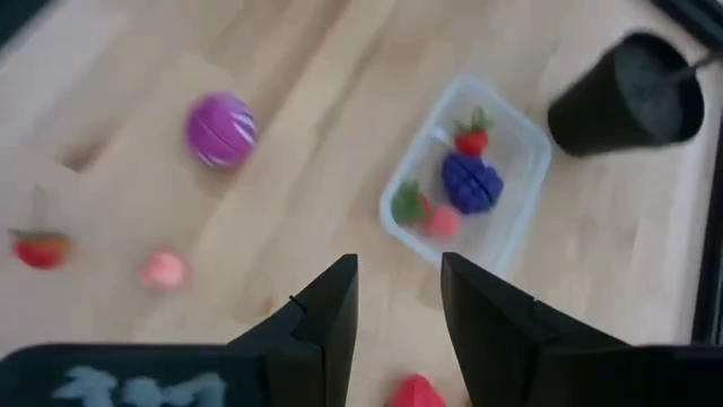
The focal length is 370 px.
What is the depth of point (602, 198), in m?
0.431
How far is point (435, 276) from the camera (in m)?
0.340
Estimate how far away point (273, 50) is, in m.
0.333
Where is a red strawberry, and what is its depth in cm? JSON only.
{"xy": [41, 248], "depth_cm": 23.6}
